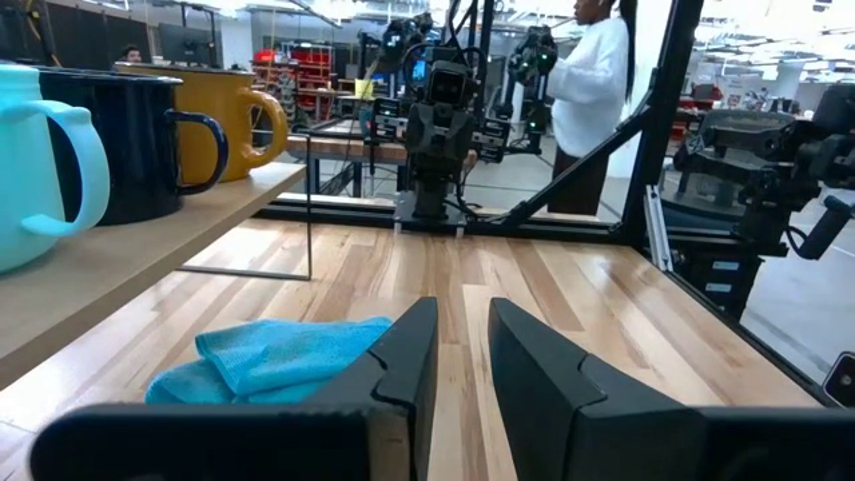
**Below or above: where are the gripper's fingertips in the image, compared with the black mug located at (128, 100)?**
below

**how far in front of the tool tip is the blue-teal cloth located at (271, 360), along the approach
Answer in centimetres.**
~17.6 cm

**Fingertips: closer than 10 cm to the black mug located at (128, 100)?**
no

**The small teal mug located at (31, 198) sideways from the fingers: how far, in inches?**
left by 7.4 in

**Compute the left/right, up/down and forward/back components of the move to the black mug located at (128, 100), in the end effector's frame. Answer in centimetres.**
left by 19.0 cm / up by 4.9 cm / forward by 17.1 cm

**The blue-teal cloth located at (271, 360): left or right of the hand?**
left

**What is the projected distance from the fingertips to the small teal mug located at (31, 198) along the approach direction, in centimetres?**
~8.9 cm

